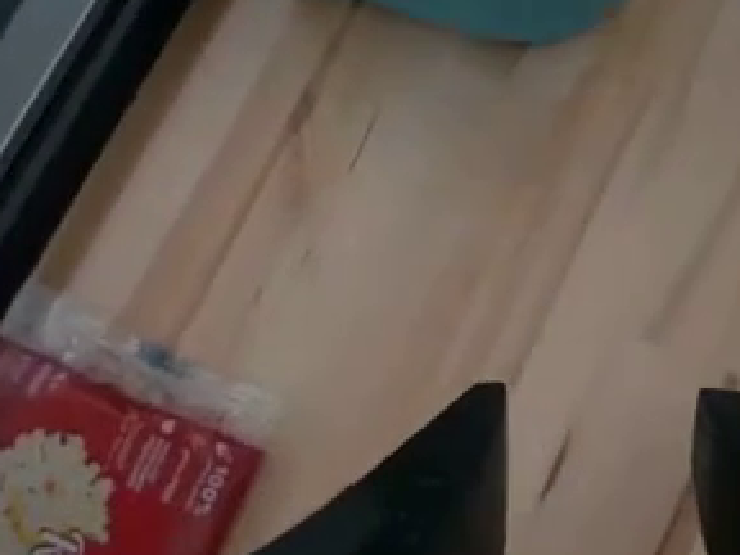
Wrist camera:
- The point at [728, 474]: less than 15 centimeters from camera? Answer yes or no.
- yes
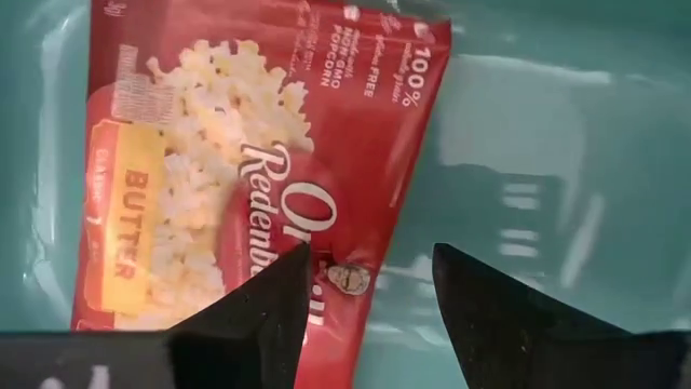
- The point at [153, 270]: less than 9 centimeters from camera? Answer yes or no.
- no
